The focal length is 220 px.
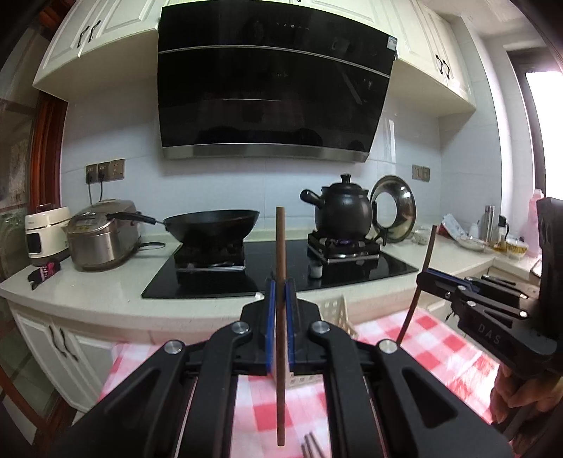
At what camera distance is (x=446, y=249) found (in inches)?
31.41

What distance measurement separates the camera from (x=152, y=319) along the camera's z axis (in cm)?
36.8

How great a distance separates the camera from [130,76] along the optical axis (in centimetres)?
64.0

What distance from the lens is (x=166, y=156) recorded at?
0.760 meters

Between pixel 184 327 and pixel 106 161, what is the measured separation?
925mm

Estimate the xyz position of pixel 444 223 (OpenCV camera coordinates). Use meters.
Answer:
(0.965, -0.048, 1.017)

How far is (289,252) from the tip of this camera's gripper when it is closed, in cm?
66.5

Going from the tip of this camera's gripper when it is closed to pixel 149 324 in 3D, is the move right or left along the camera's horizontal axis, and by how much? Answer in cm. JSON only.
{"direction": "left", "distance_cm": 27.6}

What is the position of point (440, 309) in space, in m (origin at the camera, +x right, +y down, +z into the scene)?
(0.597, 0.288, 0.613)

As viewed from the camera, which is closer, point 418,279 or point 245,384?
point 418,279

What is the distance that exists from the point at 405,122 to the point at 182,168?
50.16 inches

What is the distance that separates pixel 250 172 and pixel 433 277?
0.884 m

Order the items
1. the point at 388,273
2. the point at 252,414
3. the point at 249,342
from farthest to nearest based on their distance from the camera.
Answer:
the point at 388,273, the point at 252,414, the point at 249,342

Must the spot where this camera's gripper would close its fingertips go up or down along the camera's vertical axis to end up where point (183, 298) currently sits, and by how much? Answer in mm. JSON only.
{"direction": "down", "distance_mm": 119}

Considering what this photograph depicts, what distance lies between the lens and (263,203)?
981 mm

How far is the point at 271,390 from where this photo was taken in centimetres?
31.6

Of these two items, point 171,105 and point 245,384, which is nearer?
point 245,384

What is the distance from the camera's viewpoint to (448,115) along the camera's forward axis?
98.3cm

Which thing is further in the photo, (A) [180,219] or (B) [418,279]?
(A) [180,219]

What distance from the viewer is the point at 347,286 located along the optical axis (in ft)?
1.739

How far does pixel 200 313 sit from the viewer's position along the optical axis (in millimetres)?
401

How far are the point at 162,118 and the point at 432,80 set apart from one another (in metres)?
1.221

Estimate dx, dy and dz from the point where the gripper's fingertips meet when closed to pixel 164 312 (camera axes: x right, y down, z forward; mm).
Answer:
(-245, 134, 257)

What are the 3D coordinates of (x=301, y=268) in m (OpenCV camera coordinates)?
(0.062, 0.108, 0.644)

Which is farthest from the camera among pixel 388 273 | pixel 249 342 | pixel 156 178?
pixel 156 178

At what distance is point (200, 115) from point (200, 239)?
0.469 metres

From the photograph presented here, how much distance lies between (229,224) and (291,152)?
47.2 centimetres
